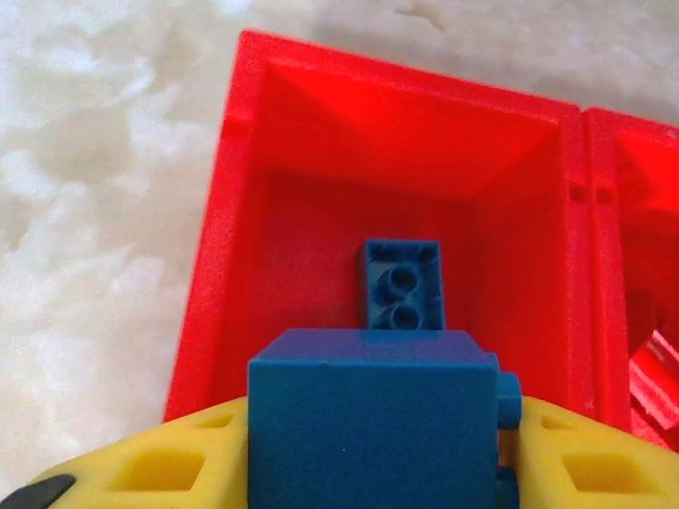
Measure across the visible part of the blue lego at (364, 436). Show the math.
Physical size ≈ 3.9 cm
Edge pixels: (248, 436), (496, 436)
Size in pixels = 496 − 248 = 248 px
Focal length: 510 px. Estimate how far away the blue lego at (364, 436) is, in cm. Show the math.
Depth = focal length × physical size / size in pixels = 510 × 3.9 / 248 = 8.0 cm
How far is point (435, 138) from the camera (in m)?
0.188
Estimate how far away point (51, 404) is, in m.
0.182
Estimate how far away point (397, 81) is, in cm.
16.1
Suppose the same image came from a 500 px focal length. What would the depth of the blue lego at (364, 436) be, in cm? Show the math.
Depth = focal length × physical size / size in pixels = 500 × 3.9 / 248 = 7.9 cm
